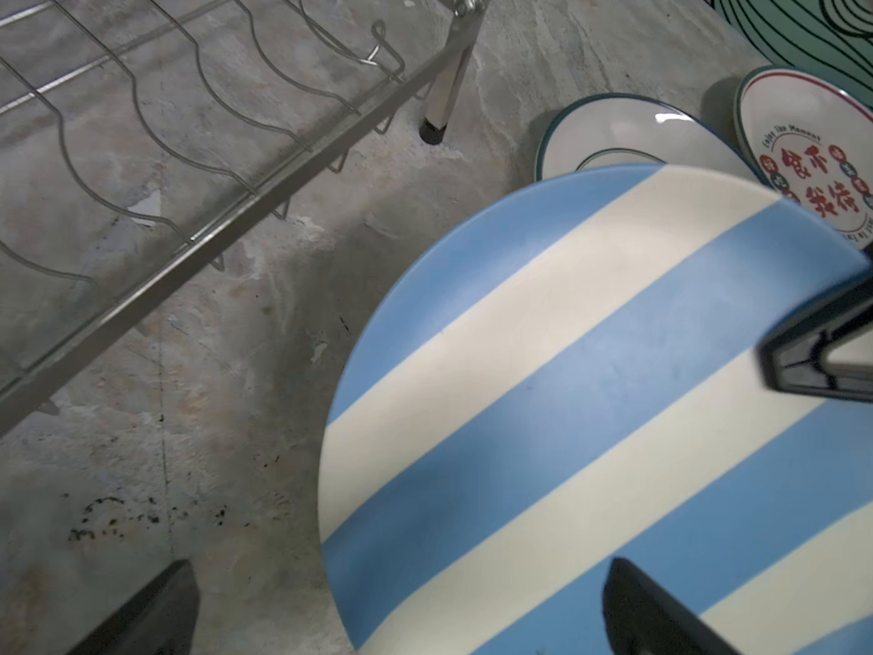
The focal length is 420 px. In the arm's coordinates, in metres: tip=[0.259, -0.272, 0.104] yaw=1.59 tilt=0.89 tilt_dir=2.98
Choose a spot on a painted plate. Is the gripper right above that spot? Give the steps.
Painted plate: at (557, 425)
Where the gripper would land: (363, 562)
Gap right in the picture ≈ 0.062 m
Gap up in the picture ≈ 0.039 m
Picture right, in the arm's axes = (cos(yaw), sin(yaw)) = (cos(1.59), sin(1.59)) = (-0.019, 1.000)
Picture up, in the arm's axes = (-sin(yaw), cos(yaw)) = (-1.000, -0.019)
Move = gap right × picture right + gap up × picture up = 0.062 × (-0.019, 1.000) + 0.039 × (-1.000, -0.019) = (-0.040, 0.061) m
Goal = tip + move = (0.259, -0.272) + (-0.040, 0.061) = (0.219, -0.211) m
Distance to move = √((-0.040)² + 0.061²) = 0.073 m
Lined up (within 0.02 m)? 0.073 ≥ 0.02, so no
